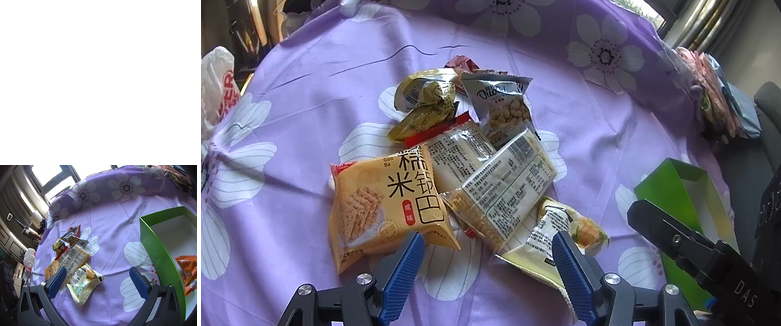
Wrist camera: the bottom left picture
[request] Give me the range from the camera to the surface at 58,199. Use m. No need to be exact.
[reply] Estimated at 0.46 metres.
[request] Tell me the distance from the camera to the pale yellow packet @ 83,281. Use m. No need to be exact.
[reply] 0.15 metres.
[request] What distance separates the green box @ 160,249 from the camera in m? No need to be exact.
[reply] About 0.09 metres from the camera.
